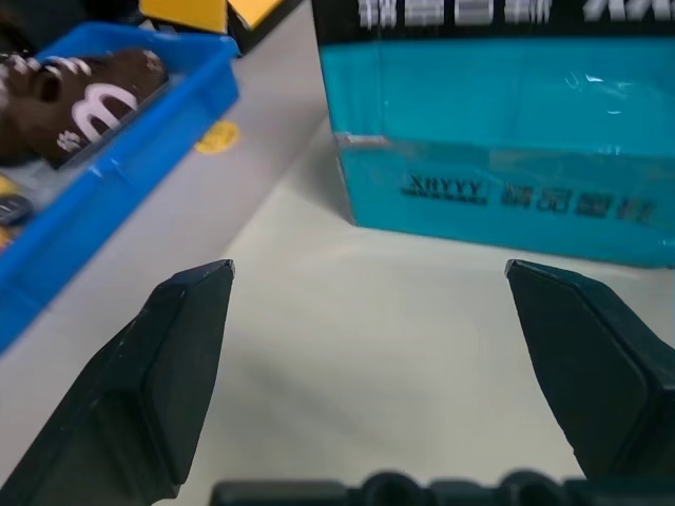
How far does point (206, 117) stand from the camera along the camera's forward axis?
1.329 ft

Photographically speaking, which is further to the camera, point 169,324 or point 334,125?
point 334,125

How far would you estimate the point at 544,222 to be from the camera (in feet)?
0.799

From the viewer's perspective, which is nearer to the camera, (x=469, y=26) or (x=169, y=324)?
(x=169, y=324)

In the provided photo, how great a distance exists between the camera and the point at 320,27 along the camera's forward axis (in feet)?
0.647

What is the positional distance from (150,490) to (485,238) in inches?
9.76

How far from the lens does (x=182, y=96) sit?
1.194 ft

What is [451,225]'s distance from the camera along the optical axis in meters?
0.275

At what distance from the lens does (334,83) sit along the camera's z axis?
218mm

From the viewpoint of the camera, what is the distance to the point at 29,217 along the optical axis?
0.321 meters

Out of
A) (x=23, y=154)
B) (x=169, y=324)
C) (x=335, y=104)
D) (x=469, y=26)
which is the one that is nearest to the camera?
(x=169, y=324)

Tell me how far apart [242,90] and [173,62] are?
0.266 feet

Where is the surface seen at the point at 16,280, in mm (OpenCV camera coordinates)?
(-226, 19, 288)

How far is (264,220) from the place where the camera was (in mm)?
332

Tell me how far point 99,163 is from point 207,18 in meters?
0.246

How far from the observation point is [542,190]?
0.738ft

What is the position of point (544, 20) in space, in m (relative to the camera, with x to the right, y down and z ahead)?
(0.084, -0.095, 0.167)

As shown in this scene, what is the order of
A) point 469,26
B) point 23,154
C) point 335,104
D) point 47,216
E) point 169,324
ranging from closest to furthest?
1. point 169,324
2. point 469,26
3. point 335,104
4. point 47,216
5. point 23,154

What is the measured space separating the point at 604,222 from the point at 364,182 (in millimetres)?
140

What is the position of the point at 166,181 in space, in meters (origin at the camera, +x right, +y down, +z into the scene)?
(-0.159, -0.067, 0.386)

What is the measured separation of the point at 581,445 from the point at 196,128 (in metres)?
0.402

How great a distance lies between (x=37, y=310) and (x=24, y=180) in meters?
0.125

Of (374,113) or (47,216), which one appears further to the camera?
(47,216)
